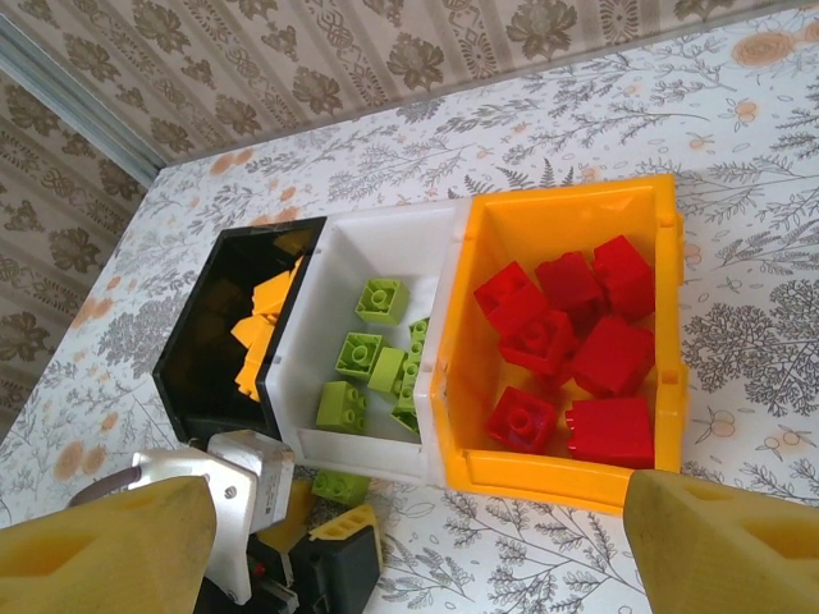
Where is the orange bin at (563, 480) left-right relative to the gripper fingers, and how far?

right 3 inches

Test item: indicate whether the black bin at (224, 339) is located left or right of the gripper.

left

Would a 3 inches advance of the TCP along its approach vector fall short of the orange bin at (563, 480)? Write 1 for yes and 0 for no.

1

